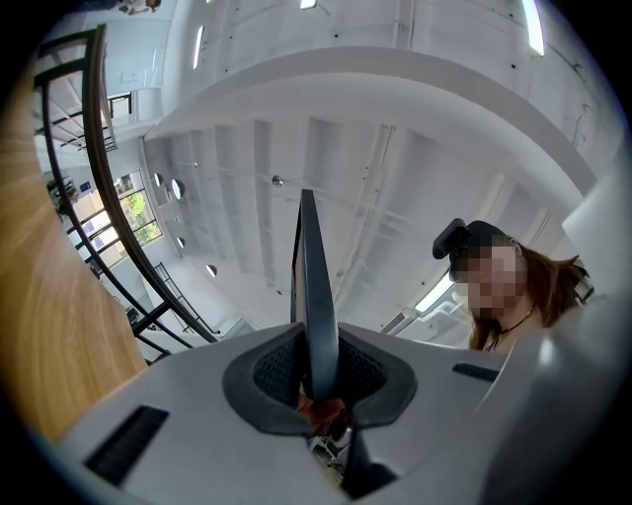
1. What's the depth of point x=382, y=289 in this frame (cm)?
306 cm
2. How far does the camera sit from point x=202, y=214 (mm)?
5215 mm
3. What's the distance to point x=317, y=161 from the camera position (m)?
2.52 m
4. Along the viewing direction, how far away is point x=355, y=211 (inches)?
99 in
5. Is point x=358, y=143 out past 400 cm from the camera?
No
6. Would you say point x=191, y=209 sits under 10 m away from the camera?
Yes
